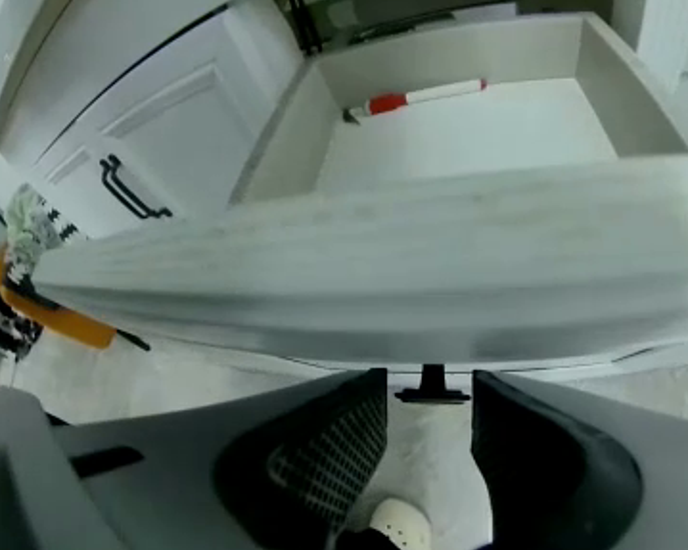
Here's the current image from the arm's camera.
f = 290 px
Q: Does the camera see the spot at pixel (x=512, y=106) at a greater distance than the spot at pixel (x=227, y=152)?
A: No.
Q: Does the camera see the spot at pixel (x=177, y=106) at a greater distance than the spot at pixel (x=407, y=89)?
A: Yes.
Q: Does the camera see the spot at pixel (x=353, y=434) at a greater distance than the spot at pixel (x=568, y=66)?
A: No.
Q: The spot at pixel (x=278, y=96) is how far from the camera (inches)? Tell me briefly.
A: Roughly 9.2 in from the viewpoint.
